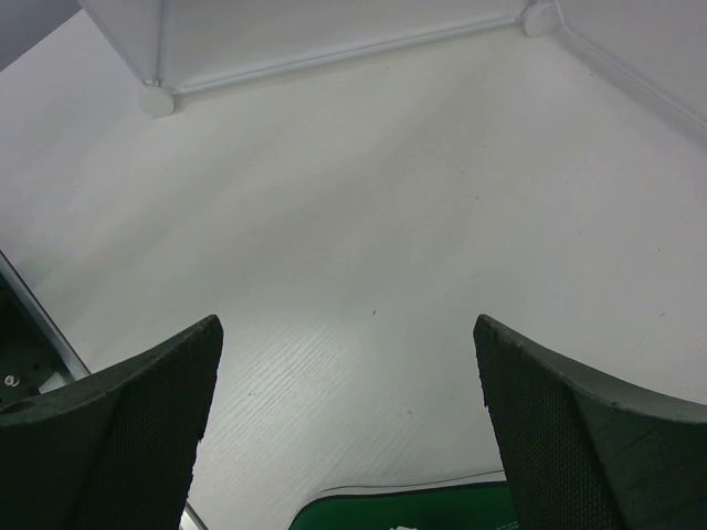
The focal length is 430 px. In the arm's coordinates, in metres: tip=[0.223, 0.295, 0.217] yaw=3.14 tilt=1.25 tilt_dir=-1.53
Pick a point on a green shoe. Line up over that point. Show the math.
Green shoe: pixel (472, 502)
Going straight down, the gripper lands at: (383, 388)
Offset right in the picture ≈ 0.056 m
Offset up in the picture ≈ -0.076 m
Picture right, in the arm's axes = (cos(yaw), sin(yaw)) = (cos(3.14), sin(3.14)) = (-1.000, 0.002)
Picture up, in the arm's axes = (-sin(yaw), cos(yaw)) = (-0.002, -1.000)
Move = offset right * picture right + offset up * picture up = 0.056 * (-1.000, 0.002) + (-0.076) * (-0.002, -1.000) = (-0.056, 0.076) m
Goal = tip + move = (0.223, 0.295) + (-0.056, 0.076) = (0.167, 0.371) m
Length of the move = sqrt((-0.056)^2 + 0.076^2) = 0.094 m
Already lined up (within 0.02 m)? 0.094 >= 0.02, so no
